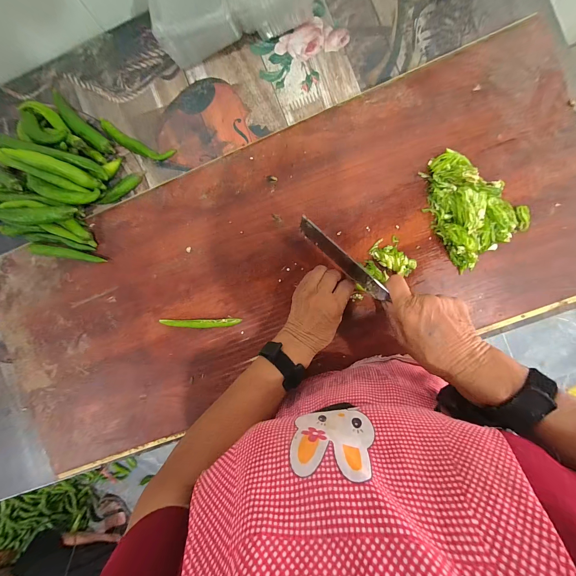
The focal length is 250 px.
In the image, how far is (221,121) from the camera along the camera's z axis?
0.420 meters

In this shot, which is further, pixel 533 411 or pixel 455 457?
pixel 533 411

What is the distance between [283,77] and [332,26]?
107 millimetres

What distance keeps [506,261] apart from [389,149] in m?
0.240

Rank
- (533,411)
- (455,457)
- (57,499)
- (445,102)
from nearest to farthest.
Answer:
(455,457) → (533,411) → (445,102) → (57,499)

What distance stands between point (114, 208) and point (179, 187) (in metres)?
0.118

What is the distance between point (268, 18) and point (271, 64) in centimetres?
5.6

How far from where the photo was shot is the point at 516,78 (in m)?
0.371

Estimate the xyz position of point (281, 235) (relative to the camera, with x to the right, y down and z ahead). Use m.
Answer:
(-0.010, -0.083, 0.403)

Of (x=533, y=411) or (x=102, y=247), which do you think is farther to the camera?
(x=102, y=247)

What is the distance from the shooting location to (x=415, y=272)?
0.387 meters

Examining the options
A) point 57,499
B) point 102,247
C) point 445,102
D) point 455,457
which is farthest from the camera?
point 57,499

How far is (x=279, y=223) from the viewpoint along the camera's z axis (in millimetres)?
402

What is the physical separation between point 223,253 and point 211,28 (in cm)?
32.3

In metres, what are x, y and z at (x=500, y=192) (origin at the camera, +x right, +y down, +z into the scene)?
(0.300, -0.135, 0.359)

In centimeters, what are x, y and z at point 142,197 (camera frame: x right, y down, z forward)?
(-24.4, -15.2, 42.5)

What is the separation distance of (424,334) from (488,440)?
0.104m

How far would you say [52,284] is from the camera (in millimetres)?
449

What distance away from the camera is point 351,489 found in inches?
6.11

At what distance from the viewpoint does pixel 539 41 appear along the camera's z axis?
1.191 feet

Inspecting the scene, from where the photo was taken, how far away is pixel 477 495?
0.149 metres

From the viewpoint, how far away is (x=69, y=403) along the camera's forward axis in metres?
0.437

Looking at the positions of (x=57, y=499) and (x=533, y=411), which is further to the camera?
(x=57, y=499)
